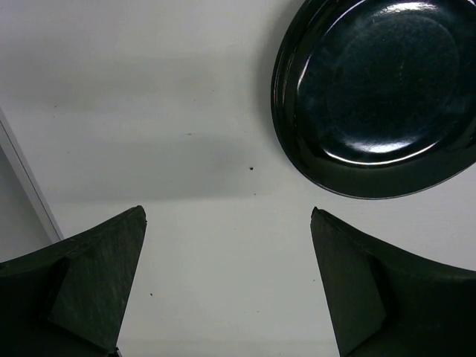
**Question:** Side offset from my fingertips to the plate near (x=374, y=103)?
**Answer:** 9.3 cm to the right

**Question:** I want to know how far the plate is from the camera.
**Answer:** about 18.6 cm

